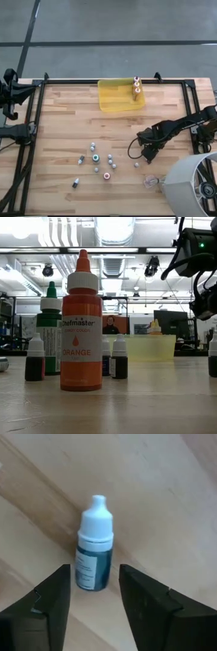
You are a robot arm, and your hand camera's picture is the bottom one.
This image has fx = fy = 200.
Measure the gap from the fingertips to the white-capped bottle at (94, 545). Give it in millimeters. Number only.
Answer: 24
